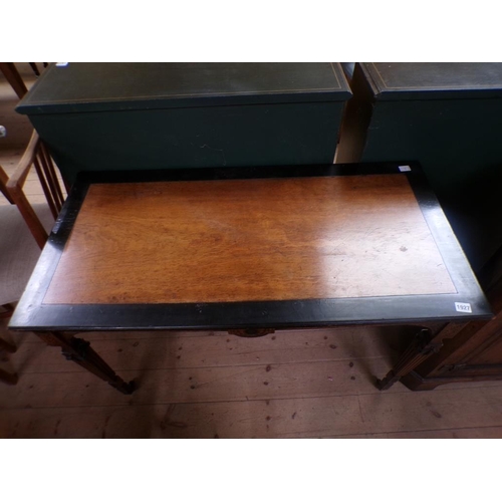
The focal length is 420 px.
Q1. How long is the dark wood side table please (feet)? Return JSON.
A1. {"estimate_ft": 3.7}

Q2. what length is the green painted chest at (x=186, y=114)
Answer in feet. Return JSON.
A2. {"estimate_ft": 3.2}

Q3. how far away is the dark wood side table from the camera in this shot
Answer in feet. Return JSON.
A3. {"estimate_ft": 3.7}

